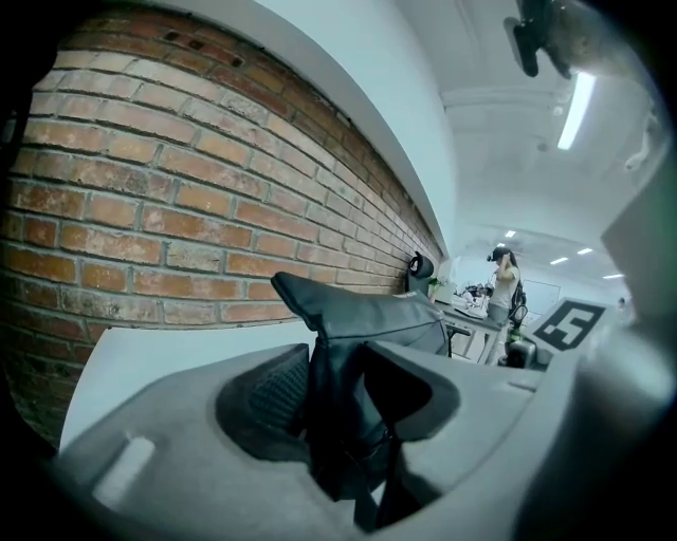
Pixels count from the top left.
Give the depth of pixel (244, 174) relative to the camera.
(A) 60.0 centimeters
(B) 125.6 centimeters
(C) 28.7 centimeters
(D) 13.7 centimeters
C
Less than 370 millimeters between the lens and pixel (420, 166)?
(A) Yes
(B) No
B
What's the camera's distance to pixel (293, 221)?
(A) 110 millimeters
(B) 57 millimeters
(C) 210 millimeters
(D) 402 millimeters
D
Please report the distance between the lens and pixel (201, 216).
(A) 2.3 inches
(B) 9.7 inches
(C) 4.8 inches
B
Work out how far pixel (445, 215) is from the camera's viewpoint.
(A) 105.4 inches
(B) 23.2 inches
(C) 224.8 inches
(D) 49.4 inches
D
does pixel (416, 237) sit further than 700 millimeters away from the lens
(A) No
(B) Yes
B
